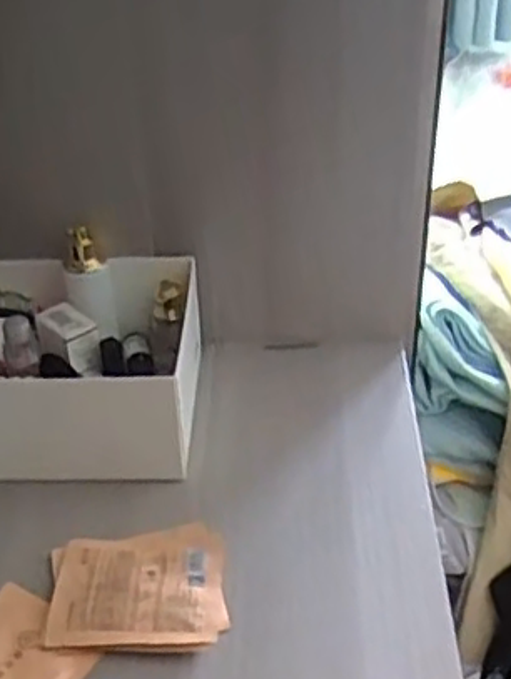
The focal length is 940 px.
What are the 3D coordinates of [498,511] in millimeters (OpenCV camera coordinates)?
(273, 194, 1063)

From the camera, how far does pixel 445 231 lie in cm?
129.3

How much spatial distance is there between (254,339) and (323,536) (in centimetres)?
28.4

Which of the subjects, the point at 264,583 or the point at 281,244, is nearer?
the point at 264,583

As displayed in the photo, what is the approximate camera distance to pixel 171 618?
672 mm

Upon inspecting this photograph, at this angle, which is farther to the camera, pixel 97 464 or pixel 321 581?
pixel 97 464

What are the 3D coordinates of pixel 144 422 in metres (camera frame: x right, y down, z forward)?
(-0.094, 0.071, 0.787)

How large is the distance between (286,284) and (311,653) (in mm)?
421

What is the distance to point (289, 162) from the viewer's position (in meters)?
0.987

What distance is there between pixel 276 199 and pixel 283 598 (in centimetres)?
43.5

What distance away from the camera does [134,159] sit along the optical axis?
98.7 centimetres

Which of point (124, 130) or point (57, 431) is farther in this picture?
point (124, 130)

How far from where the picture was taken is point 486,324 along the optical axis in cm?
112.1

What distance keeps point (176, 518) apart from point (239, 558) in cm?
8.4

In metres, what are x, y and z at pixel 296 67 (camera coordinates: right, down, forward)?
(0.041, -0.278, 0.987)

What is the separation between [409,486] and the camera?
2.658 ft

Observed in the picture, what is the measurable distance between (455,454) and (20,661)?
2.078ft

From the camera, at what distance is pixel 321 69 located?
99.8 centimetres

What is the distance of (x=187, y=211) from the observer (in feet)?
3.275

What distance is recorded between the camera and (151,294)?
0.913 meters

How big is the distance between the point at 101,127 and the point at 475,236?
57.8 centimetres

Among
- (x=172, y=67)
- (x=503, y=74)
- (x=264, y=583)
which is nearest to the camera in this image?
(x=264, y=583)

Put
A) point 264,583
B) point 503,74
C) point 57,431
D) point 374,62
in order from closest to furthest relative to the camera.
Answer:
point 264,583 → point 57,431 → point 374,62 → point 503,74
